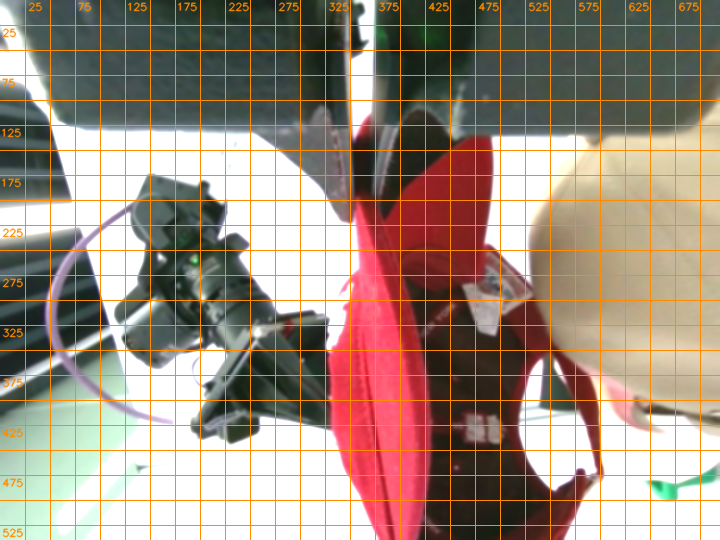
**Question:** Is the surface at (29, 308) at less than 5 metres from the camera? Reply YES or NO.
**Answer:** YES

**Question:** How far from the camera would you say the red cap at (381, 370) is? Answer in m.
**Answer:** 0.129

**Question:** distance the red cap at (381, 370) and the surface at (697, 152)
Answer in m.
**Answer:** 0.133

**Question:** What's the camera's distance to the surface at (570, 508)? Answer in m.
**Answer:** 0.187

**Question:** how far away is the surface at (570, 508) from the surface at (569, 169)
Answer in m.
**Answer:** 0.147

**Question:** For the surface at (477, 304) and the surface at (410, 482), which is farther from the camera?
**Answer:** surface at (477, 304)

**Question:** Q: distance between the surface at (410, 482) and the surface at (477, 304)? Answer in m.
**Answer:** 0.136

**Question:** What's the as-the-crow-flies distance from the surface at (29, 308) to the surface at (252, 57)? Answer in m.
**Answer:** 2.947

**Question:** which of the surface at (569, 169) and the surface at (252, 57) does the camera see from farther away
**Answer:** surface at (569, 169)

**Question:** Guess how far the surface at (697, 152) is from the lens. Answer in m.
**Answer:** 0.151

